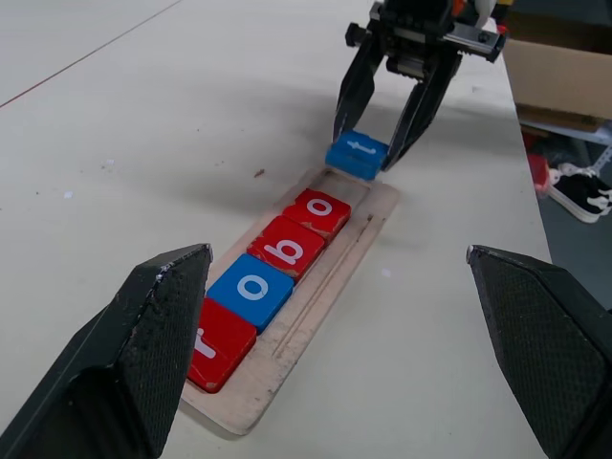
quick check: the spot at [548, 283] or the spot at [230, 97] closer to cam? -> The spot at [548, 283]
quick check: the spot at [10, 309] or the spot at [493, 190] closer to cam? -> The spot at [10, 309]
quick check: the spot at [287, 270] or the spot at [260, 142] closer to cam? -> The spot at [287, 270]
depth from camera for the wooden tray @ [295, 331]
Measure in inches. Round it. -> 7 in
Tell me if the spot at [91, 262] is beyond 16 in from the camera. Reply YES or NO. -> NO
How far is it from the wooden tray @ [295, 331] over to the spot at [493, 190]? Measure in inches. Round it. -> 7 in
